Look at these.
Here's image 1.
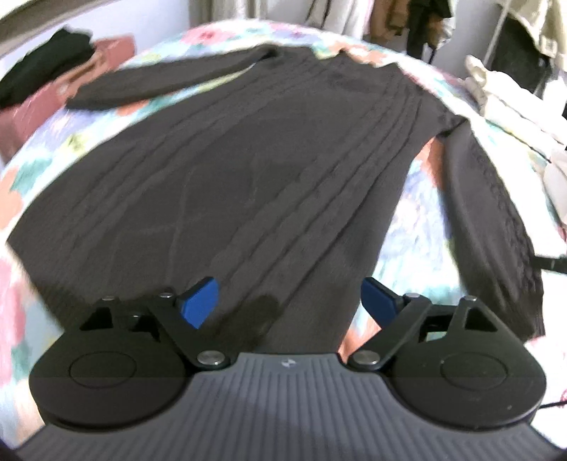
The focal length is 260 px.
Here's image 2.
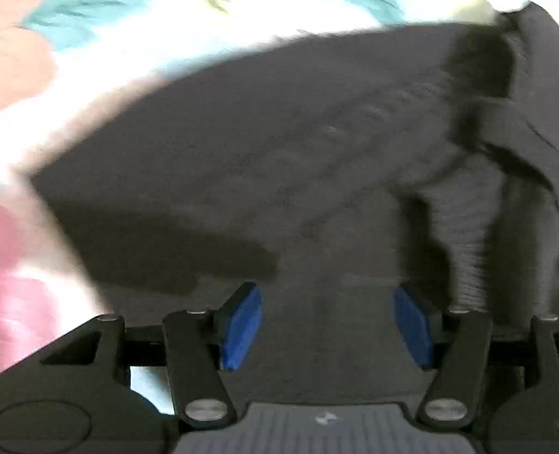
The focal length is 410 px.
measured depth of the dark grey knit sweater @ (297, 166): 22.5 centimeters
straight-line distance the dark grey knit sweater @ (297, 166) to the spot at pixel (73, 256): 12.8 centimeters
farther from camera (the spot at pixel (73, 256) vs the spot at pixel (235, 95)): The spot at pixel (235, 95)
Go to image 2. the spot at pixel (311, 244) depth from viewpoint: 21.6 centimeters
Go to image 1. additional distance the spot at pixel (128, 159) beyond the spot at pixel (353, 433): 25.9 centimeters
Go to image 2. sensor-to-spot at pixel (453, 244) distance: 22.9 centimeters
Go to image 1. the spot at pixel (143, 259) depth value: 23.9 centimeters
